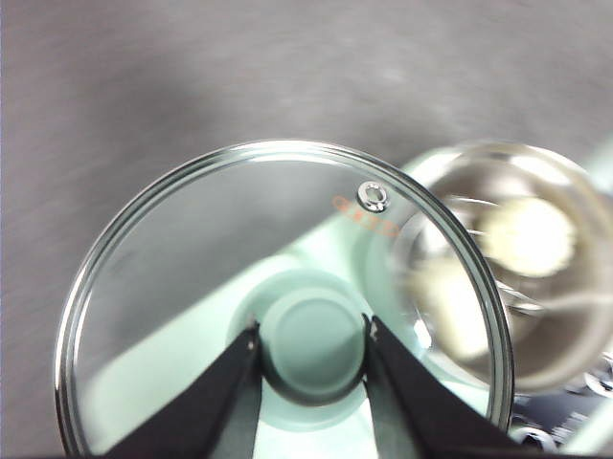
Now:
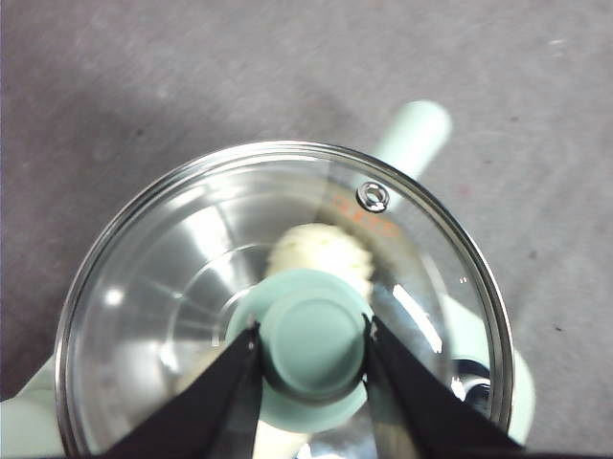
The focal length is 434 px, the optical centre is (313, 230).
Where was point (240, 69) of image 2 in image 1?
[450, 73]
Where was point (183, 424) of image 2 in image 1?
on the gripper
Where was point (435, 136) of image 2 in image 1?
out of view
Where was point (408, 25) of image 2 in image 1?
[590, 74]
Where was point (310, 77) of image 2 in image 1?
[503, 94]
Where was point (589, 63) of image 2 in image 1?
out of view
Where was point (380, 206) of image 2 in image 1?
moved
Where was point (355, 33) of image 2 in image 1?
[547, 69]
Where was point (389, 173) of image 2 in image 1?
moved
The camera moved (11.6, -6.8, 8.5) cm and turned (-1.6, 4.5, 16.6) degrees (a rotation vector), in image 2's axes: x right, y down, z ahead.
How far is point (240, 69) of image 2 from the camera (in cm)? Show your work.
Same point in image 1: (450, 73)
Lens distortion: small
Corrected for the turn = (450, 73) rotated by (1.6, -4.5, -16.6) degrees = (364, 34)
Disparity in x = 364 - 240 = 124 px
Pixels from centre = 364 - 313 = 51 px
Depth = (focal length × move right - pixels from centre × move ahead) / disparity = (434 × 11.6 - 51 × 8.5) / 124 = (5034.4 - 433.5) / 124 = 4600.9 / 124 = 37.1 cm
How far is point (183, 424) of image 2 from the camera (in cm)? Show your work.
Same point in image 1: it moves with the camera, so can't triangulate
Estimated depth ≈ 7.5 cm
